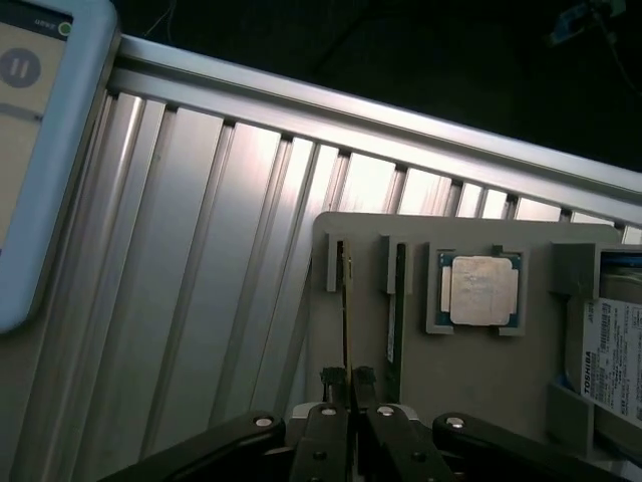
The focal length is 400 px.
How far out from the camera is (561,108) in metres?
1.120

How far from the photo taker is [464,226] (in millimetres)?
262

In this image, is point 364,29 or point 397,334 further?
point 364,29

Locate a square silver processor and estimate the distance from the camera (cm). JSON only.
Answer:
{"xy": [483, 289], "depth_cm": 24.8}

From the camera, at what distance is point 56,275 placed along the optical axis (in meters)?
0.259

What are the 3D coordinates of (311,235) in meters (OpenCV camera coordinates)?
(-0.006, -0.007, 0.265)

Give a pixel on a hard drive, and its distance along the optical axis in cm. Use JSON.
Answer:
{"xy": [614, 352], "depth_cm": 21.4}

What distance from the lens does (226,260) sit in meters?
0.263

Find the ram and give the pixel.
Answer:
[348,302]

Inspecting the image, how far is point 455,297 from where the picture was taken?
0.247 m

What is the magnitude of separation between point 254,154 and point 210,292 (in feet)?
0.319

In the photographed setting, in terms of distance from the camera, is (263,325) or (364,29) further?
(364,29)

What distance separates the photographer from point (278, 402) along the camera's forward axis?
0.862ft

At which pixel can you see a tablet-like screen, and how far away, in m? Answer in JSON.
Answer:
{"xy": [39, 152], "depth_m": 0.227}

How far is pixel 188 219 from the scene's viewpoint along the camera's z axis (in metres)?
0.263

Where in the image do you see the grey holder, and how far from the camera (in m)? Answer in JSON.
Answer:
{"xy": [461, 371], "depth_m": 0.260}

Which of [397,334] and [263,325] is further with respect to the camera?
[263,325]

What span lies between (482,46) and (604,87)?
1.242 feet

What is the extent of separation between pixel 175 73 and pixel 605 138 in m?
1.277

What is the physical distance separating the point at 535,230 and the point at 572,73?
3.764 feet

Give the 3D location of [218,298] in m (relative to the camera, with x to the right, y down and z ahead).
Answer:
(-0.068, 0.035, 0.263)

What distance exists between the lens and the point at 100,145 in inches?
10.30
